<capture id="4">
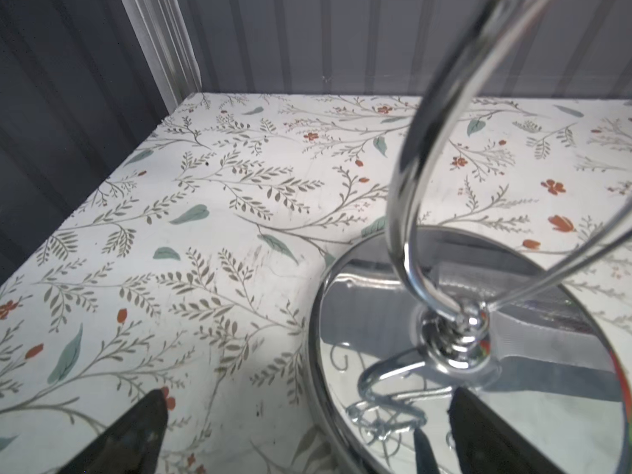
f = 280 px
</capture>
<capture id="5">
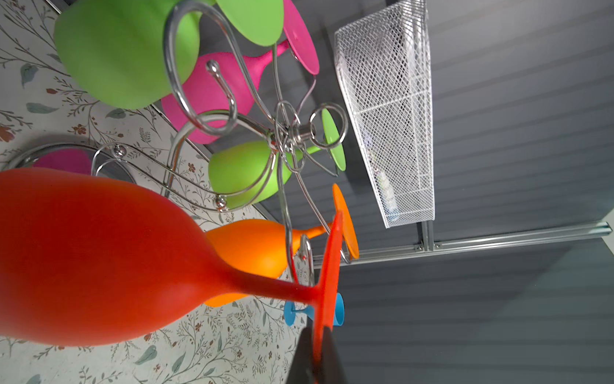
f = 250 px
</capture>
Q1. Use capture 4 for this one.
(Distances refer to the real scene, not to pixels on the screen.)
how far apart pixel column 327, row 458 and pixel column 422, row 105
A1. about 0.137 meters

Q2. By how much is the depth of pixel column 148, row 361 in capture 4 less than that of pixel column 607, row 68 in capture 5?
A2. 0.229 meters

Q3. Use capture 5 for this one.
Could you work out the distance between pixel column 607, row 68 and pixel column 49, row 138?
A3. about 0.821 meters

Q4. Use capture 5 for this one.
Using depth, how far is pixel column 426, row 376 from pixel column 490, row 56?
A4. about 0.779 meters

